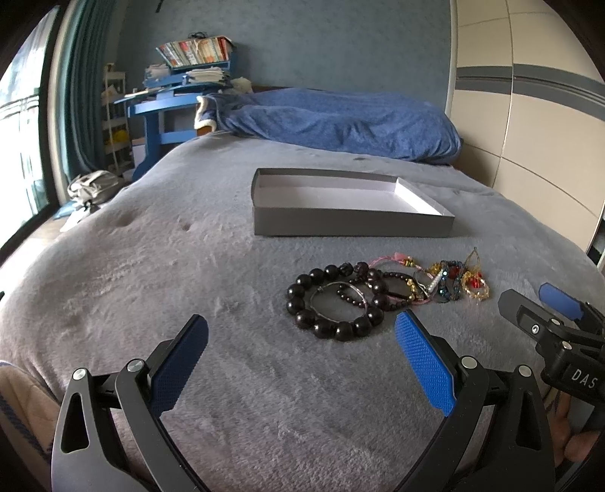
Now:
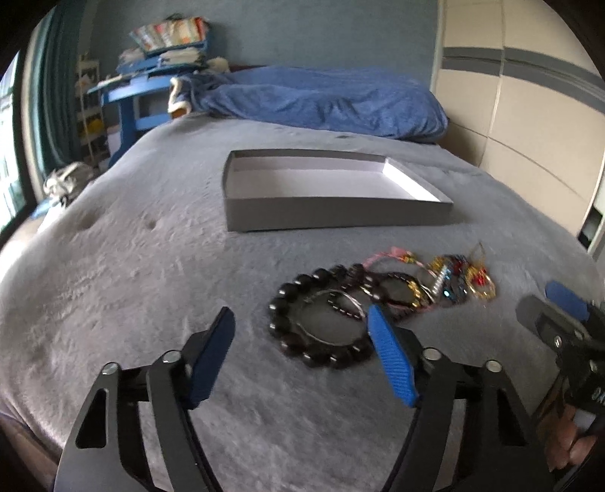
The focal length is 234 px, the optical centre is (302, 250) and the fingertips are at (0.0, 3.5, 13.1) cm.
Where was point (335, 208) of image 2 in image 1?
[347, 219]
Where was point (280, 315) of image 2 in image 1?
[297, 297]
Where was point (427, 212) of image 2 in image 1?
[430, 225]
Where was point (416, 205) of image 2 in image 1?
[420, 218]
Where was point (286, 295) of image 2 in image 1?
[302, 283]
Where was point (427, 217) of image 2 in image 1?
[430, 230]
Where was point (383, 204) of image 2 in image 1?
[392, 217]
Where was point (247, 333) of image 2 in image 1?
[269, 310]
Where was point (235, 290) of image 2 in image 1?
[260, 279]
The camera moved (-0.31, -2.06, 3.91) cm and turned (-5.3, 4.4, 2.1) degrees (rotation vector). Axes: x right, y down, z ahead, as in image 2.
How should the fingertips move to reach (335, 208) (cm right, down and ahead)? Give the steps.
Match in image 1: (347, 219)
Lens distortion: small
With the camera's turn undone = (347, 219) rotated by (5.3, -4.4, -2.1) degrees = (328, 196)
Disparity in y = 196 - 208 = -12 px
Pixels from centre = 196 - 250 = -54 px
Depth = (focal length × move down - pixels from centre × move ahead) / disparity = (234 × (-2.06) - (-54) × 3.91) / (-12) = (-482.04 - (-211.14)) / (-12) = -270.9 / (-12) = 22.6 cm
Right of the camera = (x - centre x) × depth / focal length = (335 - 302) × 22.6 / 234 = 3.2 cm
Down from the camera = (y - centre y) × depth / focal length = (208 - 250) × 22.6 / 234 = -4.1 cm
Offset = (right, down, depth) - fingertips = (3.2, -4.1, 22.6) - (0.0, 3.5, 13.1) = (3.2, -7.6, 9.5) cm
Is that point where the fingertips would close? no
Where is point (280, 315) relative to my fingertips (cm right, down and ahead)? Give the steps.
Match in image 1: (297, 297)
Lens distortion: small
With the camera's turn undone = (297, 297) rotated by (5.3, -4.4, -2.1) degrees = (280, 275)
Disparity in y = 275 - 315 = -40 px
Pixels from centre = 275 - 250 = 25 px
Depth = (focal length × move down - pixels from centre × move ahead) / disparity = (234 × (-2.06) - 25 × 3.91) / (-40) = (-482.04 - 97.75) / (-40) = -579.79 / (-40) = 14.5 cm
Right of the camera ≈ -1.4 cm
Down from the camera ≈ 4.2 cm
Offset = (right, down, depth) - fingertips = (-1.4, 4.2, 14.5) - (0.0, 3.5, 13.1) = (-1.4, 0.7, 1.4) cm
Is that point where the fingertips would close? maybe
